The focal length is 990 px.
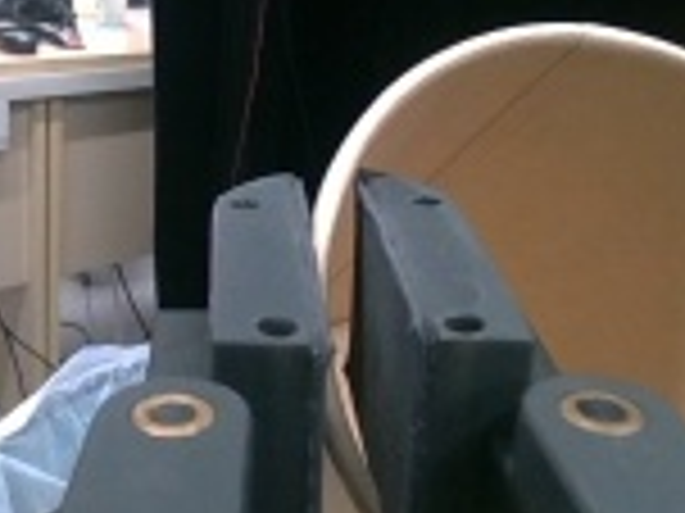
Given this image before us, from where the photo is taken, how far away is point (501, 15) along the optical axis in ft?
4.422

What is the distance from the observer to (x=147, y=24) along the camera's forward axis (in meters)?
2.008

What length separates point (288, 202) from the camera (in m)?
0.108

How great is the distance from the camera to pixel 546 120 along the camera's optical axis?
0.175 m

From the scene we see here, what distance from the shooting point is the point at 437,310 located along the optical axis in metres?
0.083

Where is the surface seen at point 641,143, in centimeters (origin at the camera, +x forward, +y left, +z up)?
(17.6, -5.1, 2.0)

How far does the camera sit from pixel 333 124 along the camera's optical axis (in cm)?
156.3

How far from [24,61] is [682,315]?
1610 millimetres

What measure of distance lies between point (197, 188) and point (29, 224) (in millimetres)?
341

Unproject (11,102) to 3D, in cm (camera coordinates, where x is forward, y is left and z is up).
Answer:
(159.3, 55.7, 25.9)

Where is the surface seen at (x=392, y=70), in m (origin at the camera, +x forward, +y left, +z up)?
(1.500, -0.072, 0.283)

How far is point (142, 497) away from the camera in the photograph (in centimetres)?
6.2

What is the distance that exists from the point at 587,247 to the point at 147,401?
130 mm

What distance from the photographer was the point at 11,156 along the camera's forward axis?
162.8 cm

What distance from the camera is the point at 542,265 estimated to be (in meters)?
0.190

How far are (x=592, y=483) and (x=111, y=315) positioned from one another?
2.360 meters

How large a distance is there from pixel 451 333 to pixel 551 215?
0.111 meters
